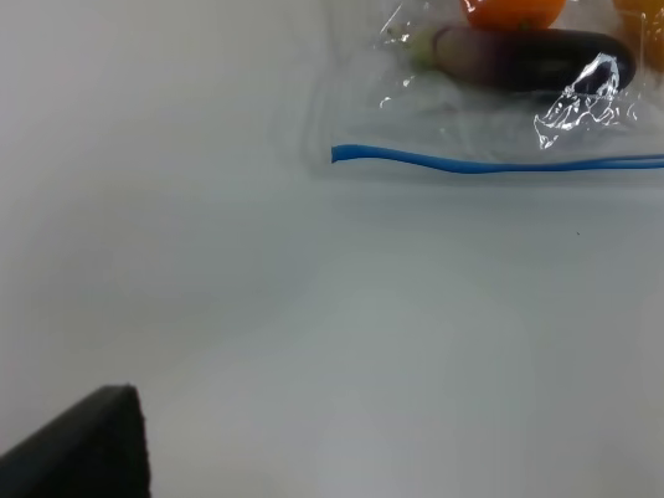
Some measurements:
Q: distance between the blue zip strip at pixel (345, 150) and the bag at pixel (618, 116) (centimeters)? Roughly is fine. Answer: approx 20 centimeters
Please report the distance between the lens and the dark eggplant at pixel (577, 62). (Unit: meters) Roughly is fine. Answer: The dark eggplant at pixel (577, 62) sits about 0.52 meters away.
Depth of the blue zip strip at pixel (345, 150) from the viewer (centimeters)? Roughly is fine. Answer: I'd estimate 52 centimeters.
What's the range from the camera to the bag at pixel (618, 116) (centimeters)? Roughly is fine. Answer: Its depth is about 55 centimeters.
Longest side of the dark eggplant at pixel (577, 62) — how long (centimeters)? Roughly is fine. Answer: I'd guess 16 centimeters.
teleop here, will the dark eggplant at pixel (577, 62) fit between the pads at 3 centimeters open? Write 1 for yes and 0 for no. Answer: 0
